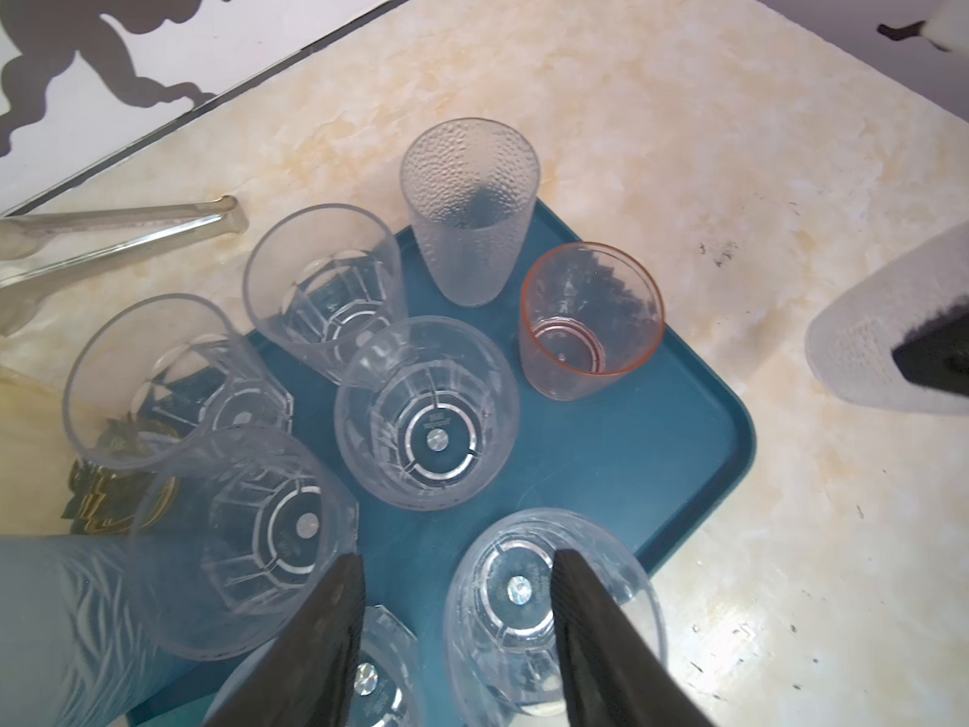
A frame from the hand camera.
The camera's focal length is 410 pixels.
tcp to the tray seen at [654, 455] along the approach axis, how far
13.9 cm
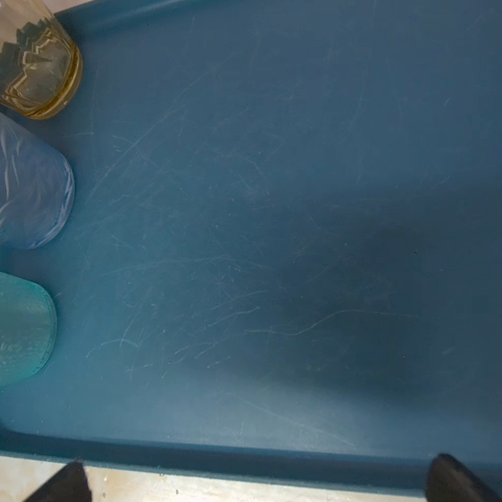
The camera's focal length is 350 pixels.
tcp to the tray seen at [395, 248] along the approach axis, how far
9.4 cm
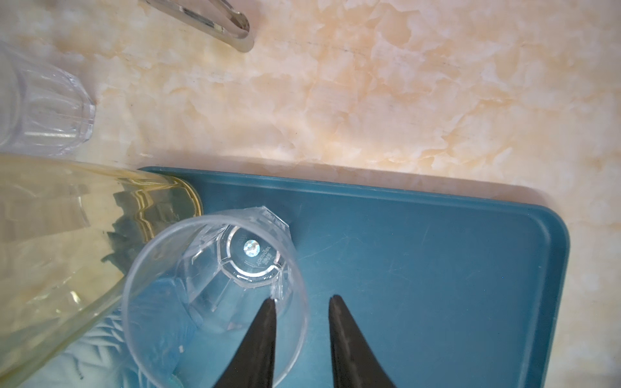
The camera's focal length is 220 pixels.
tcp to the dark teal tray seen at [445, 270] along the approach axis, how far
7.6 cm
